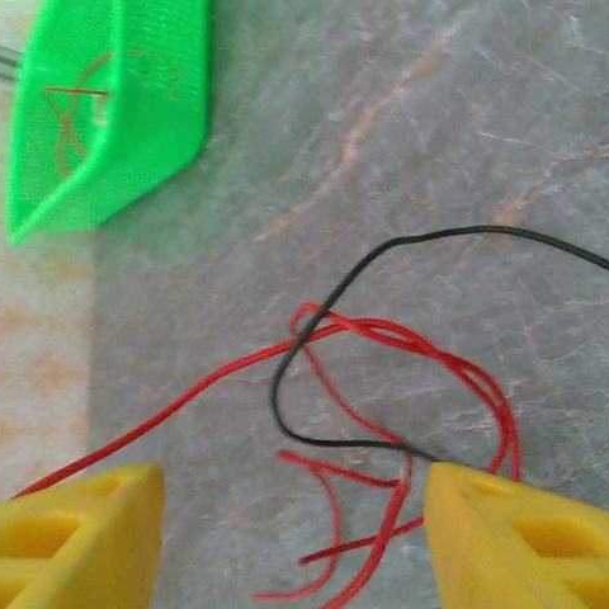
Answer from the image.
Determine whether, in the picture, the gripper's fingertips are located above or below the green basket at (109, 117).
below
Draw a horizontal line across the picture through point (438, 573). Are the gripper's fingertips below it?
no
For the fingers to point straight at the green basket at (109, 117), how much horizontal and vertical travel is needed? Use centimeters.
12.9 cm left, 3.7 cm up
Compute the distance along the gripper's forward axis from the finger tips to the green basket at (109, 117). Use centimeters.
approximately 29.6 cm
